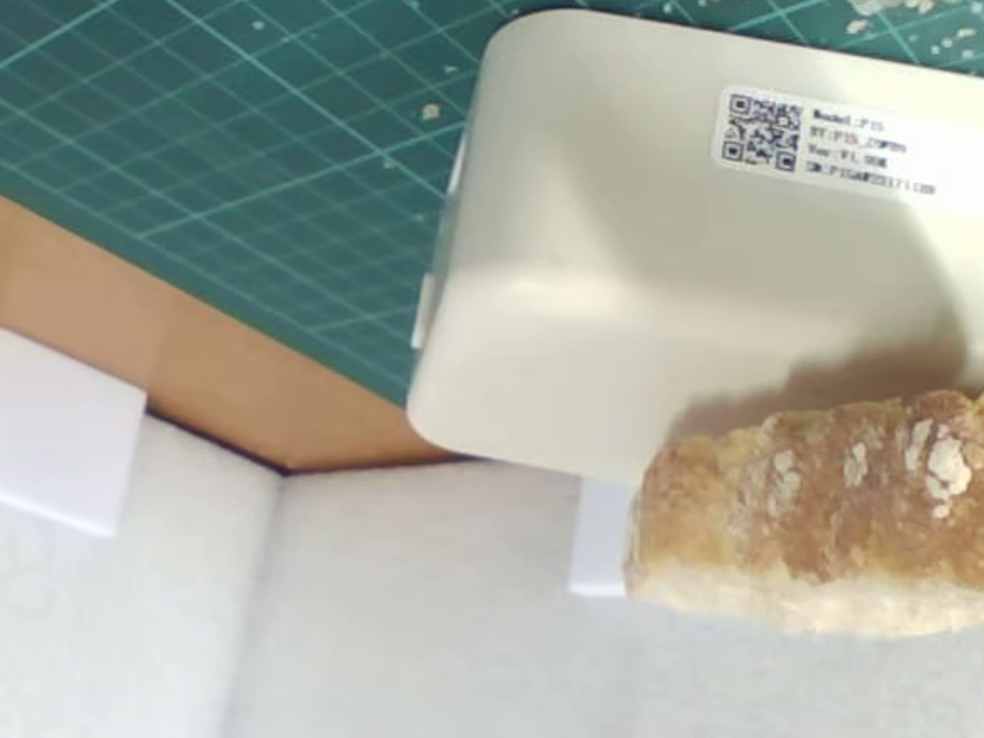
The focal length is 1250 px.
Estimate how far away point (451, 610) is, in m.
0.534
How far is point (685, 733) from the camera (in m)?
0.443
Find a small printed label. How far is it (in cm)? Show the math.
Pixel: (856, 148)
Edge pixels: (865, 192), (880, 110)
Size in pixels = √((880 − 865)² + (192 − 110)²) = 83 px
Actual size ≈ 1.7 cm
Depth = focal length × actual size / size in pixels = 1250 × 1.7 / 83 = 25.6 cm
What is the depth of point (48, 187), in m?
0.374
